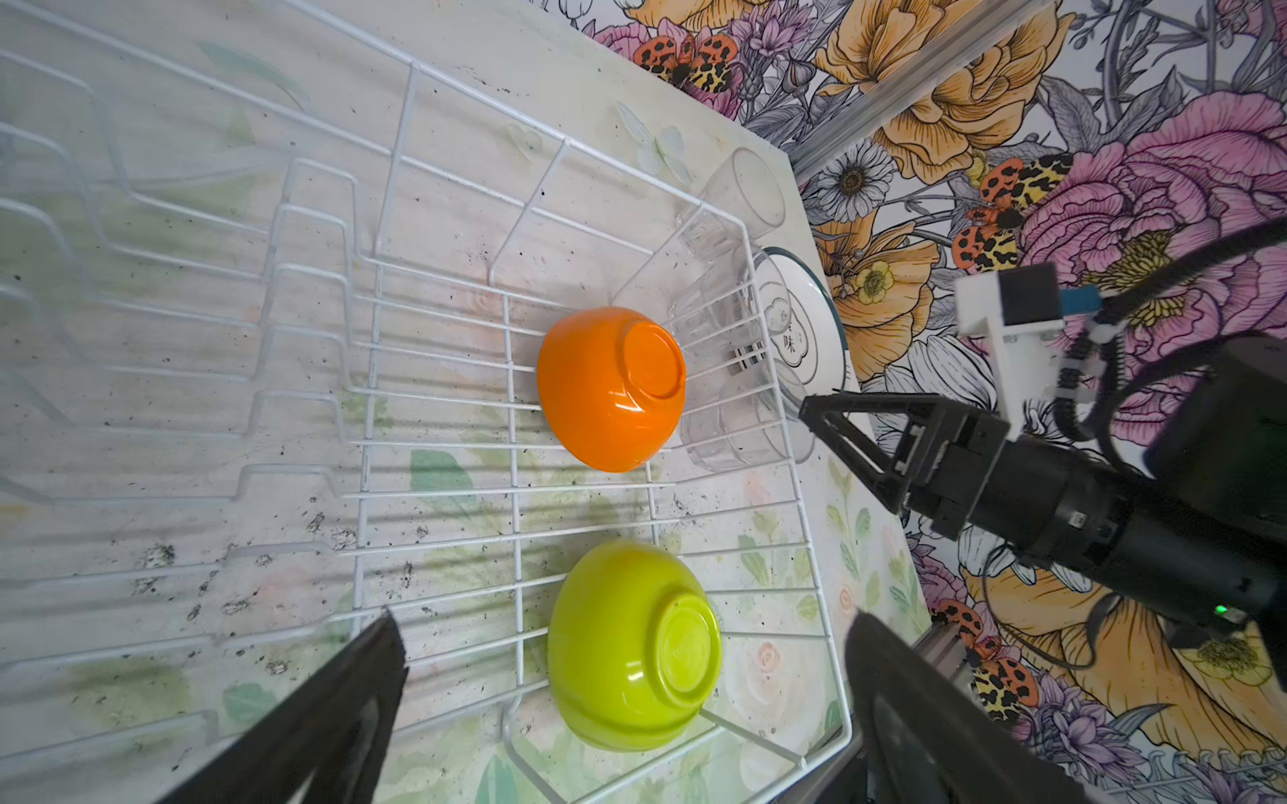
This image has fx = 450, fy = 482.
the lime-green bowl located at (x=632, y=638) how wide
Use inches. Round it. ~4 inches
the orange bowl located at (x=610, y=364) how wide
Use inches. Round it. ~4 inches
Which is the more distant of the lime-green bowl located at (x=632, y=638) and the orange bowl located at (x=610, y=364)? The orange bowl
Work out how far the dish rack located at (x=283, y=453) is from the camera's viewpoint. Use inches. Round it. ~9 inches
